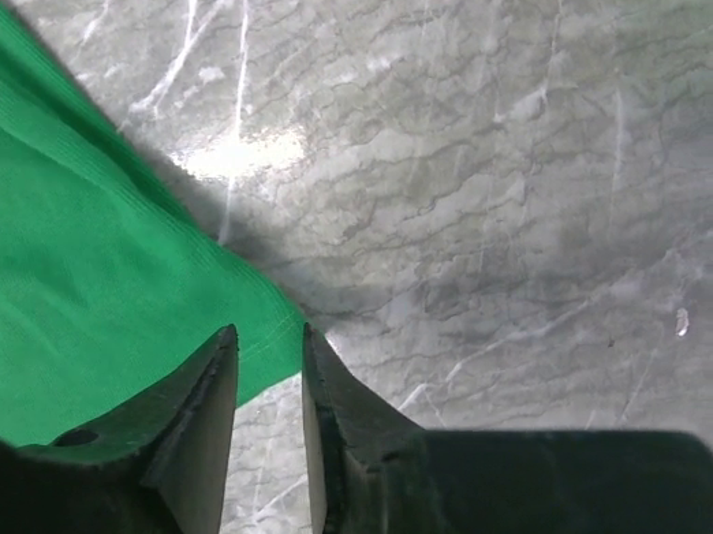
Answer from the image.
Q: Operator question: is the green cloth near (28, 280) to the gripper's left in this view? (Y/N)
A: Y
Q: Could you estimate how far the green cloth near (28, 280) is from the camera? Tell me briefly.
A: Looks like 21.1 cm.
